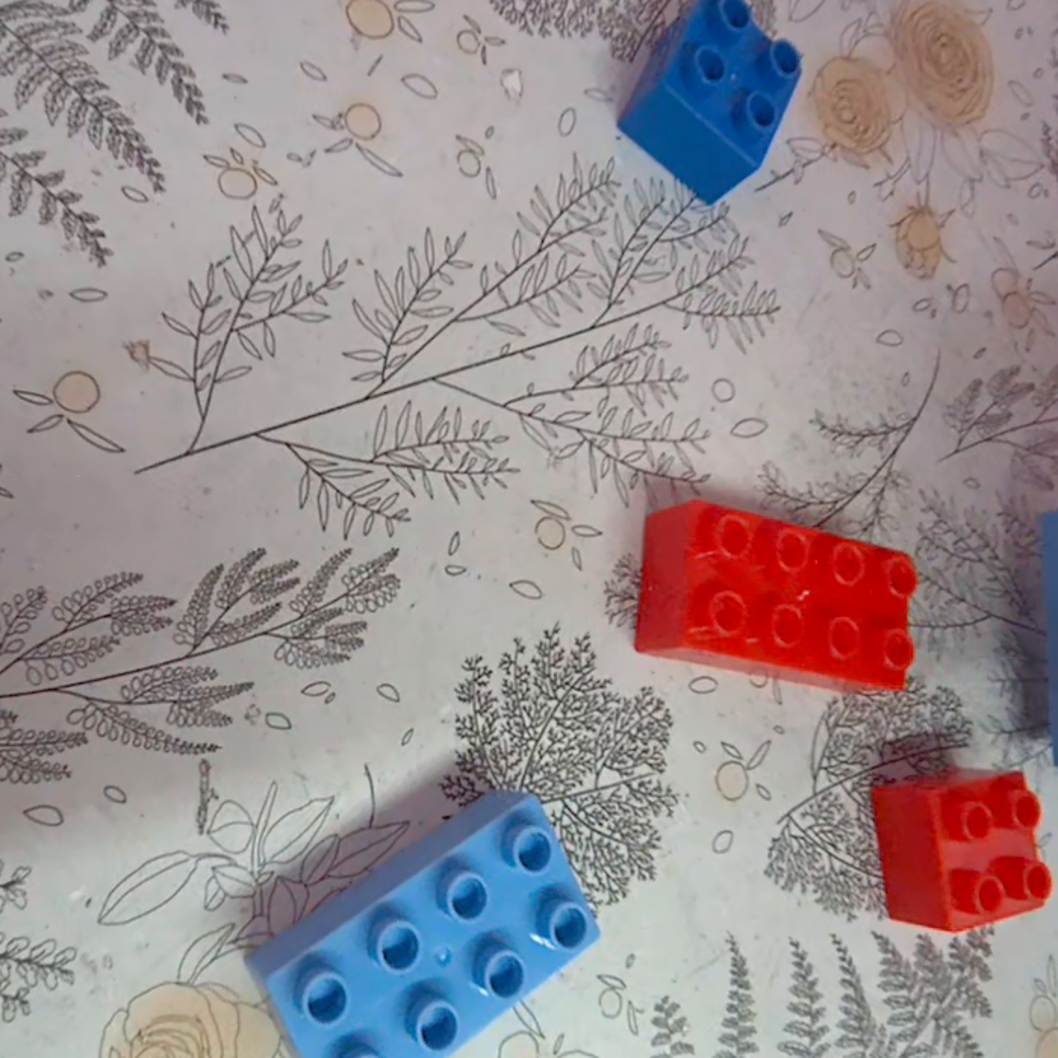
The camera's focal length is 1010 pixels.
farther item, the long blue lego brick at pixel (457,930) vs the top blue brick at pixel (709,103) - The top blue brick
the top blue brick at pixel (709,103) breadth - 3.5cm
